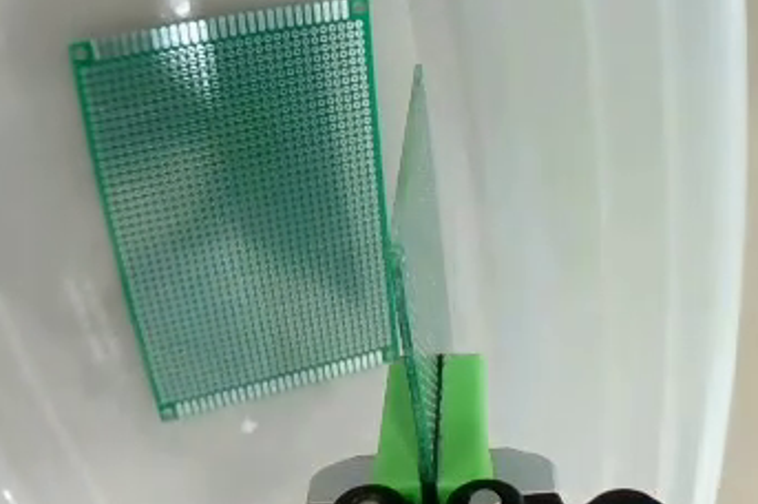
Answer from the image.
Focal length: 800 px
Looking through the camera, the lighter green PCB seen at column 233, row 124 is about 21.7 centimetres away.
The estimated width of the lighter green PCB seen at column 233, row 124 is 8.1 centimetres.
